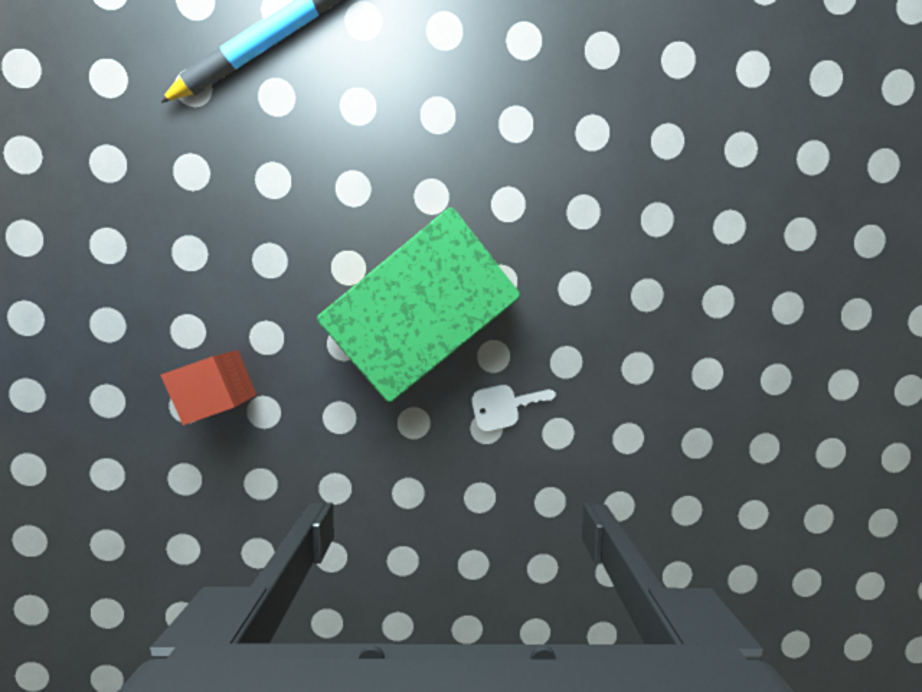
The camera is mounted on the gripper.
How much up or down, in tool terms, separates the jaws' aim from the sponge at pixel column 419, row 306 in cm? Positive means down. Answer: -7.6
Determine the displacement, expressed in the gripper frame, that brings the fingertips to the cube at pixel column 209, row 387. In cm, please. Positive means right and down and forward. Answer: [-13.1, -3.4, +7.3]
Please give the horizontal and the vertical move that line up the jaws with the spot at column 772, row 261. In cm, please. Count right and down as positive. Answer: [+19.1, -10.2]
